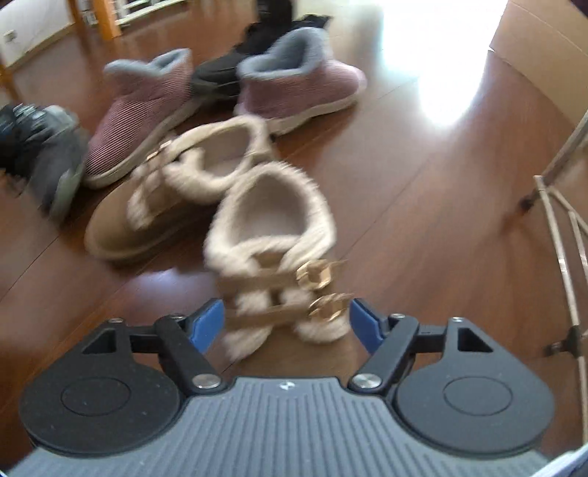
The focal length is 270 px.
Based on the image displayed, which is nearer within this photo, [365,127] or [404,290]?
[404,290]

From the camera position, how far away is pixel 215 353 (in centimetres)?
23.9

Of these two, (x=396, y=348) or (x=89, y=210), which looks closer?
(x=396, y=348)

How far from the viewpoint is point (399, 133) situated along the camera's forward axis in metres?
0.39

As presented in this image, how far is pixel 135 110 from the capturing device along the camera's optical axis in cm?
32.2

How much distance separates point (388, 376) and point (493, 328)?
29.6cm

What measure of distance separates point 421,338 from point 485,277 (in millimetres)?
283

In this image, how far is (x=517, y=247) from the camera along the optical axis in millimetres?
297

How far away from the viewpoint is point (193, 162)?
0.822 feet

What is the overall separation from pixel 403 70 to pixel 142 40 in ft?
2.74

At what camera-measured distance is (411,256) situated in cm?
29.1

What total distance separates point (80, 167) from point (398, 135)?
1.563 ft

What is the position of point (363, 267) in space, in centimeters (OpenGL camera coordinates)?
(8.2, -2.9, -28.5)

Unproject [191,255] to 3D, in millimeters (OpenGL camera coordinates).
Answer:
(-104, -18, -288)

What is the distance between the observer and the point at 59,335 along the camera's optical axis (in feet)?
0.76

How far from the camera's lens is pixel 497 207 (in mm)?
329

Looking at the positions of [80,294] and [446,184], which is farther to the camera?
[446,184]

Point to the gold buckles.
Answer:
(329, 308)
